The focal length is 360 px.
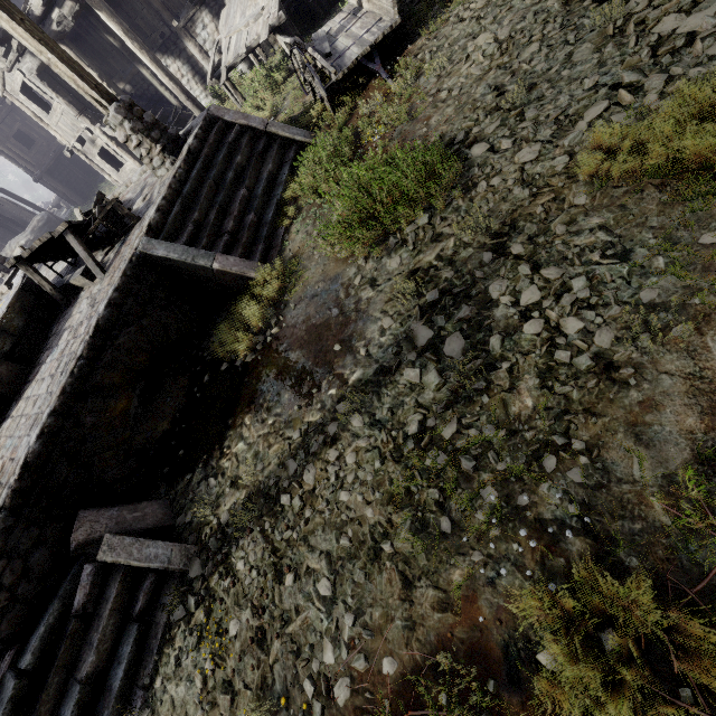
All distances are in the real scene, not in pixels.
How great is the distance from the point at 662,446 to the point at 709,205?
6.40 ft

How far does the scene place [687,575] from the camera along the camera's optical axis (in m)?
2.08

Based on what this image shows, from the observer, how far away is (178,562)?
430cm

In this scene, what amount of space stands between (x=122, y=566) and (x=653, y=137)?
7.07 m

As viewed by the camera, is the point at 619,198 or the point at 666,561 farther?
the point at 619,198

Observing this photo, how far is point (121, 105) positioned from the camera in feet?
21.9

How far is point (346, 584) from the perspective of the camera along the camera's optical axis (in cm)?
315

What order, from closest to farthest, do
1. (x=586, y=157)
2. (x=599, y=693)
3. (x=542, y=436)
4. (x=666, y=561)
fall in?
1. (x=599, y=693)
2. (x=666, y=561)
3. (x=542, y=436)
4. (x=586, y=157)

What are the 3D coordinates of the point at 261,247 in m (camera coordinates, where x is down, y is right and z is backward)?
(-1.97, -1.73, -6.41)

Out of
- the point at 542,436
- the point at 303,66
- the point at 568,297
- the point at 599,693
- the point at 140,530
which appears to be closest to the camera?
the point at 599,693

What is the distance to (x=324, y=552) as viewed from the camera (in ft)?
11.2

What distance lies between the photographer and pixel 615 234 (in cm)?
313

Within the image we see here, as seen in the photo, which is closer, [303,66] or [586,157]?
[586,157]

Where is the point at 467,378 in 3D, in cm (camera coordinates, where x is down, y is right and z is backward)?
(19, 102, -334)

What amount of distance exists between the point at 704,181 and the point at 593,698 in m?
3.67

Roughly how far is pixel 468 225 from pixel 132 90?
18407mm

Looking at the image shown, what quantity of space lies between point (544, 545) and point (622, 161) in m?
3.31

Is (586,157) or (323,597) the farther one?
(586,157)

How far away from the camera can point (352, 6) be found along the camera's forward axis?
323 inches

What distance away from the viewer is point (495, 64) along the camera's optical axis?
17.2ft

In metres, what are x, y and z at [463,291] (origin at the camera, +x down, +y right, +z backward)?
(-0.71, 1.12, -3.79)

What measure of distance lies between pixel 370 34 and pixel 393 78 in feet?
3.23

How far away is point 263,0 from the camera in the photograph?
10.4 metres
